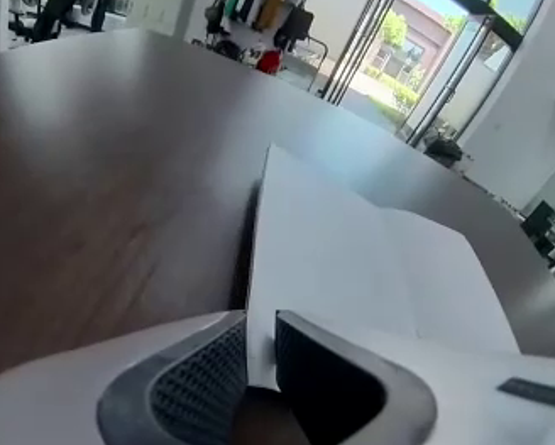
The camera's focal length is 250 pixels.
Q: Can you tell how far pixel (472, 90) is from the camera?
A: 334.9 centimetres
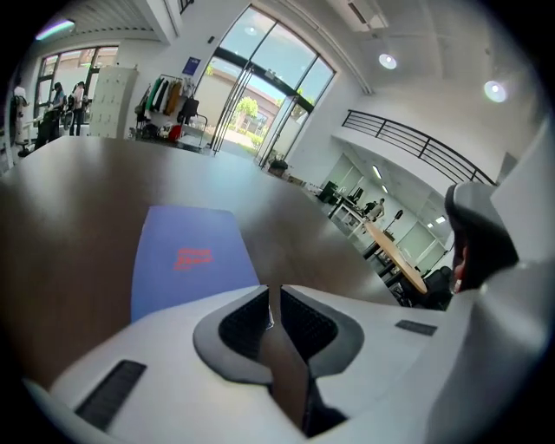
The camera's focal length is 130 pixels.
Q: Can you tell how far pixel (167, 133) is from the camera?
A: 205.0 centimetres
